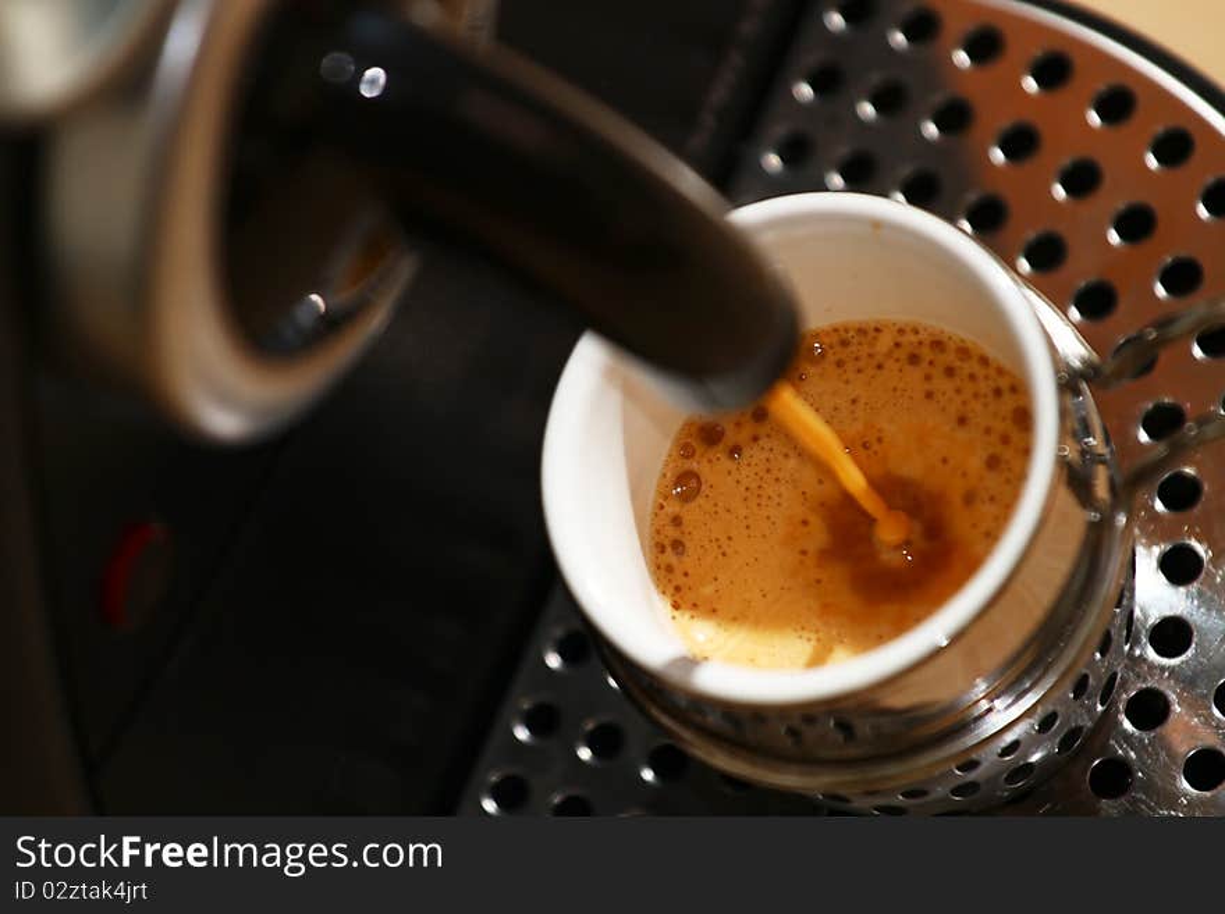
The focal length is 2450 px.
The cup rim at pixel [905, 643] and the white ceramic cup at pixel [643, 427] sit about 5.0cm from each other.
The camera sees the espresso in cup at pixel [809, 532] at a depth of 29.8cm.
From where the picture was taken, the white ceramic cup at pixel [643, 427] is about 29.5cm away.
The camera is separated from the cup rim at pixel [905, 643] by 26.1cm.
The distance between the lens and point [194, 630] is 26.0cm.
